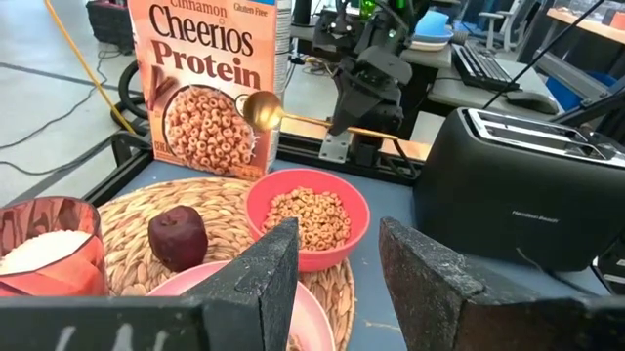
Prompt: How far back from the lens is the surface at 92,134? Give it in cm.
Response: 205

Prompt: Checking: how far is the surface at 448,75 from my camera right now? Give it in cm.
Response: 96

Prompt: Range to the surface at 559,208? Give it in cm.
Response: 38

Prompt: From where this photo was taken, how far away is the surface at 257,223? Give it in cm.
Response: 40

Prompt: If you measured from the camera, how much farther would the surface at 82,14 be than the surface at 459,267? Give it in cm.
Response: 407

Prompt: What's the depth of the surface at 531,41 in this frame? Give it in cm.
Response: 270

